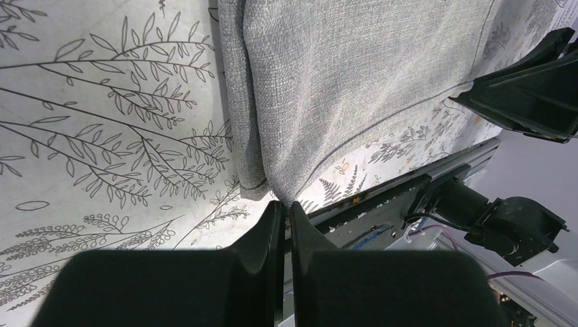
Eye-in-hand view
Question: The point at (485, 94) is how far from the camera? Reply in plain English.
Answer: In camera coordinates, the point at (485, 94) has a depth of 9.8 inches.

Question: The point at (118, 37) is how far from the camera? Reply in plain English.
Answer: In camera coordinates, the point at (118, 37) has a depth of 3.4 inches.

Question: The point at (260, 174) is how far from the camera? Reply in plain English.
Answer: In camera coordinates, the point at (260, 174) has a depth of 6.1 inches.

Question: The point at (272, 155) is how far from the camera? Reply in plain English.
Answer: In camera coordinates, the point at (272, 155) has a depth of 5.8 inches.

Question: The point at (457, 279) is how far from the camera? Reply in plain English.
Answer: In camera coordinates, the point at (457, 279) has a depth of 1.2 inches.

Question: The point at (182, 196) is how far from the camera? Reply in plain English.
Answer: In camera coordinates, the point at (182, 196) has a depth of 5.4 inches.

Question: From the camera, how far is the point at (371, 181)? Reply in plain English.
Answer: The point at (371, 181) appears at a camera distance of 11.0 inches.

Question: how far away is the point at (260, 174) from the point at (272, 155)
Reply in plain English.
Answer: From the point at (272, 155) to the point at (260, 174) it is 0.6 inches.

